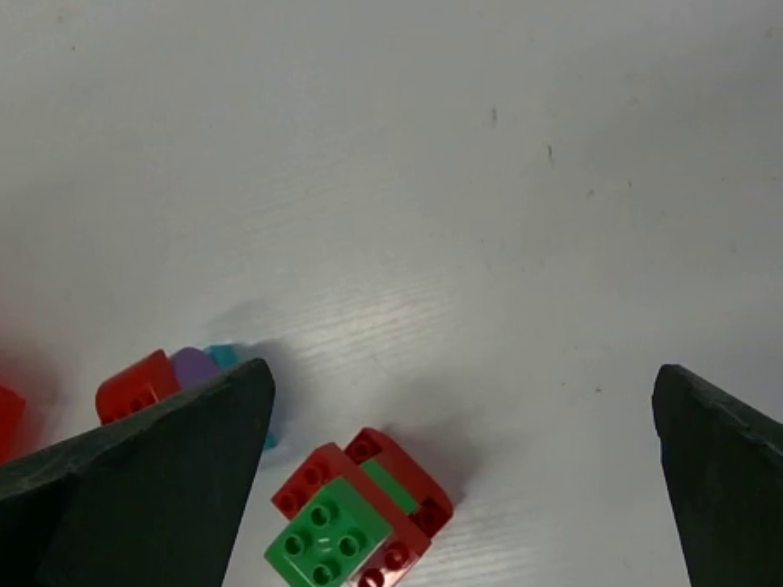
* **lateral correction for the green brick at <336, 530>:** left
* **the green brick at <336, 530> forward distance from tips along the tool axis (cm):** 1.5
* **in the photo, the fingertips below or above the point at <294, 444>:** above
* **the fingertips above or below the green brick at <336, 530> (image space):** above
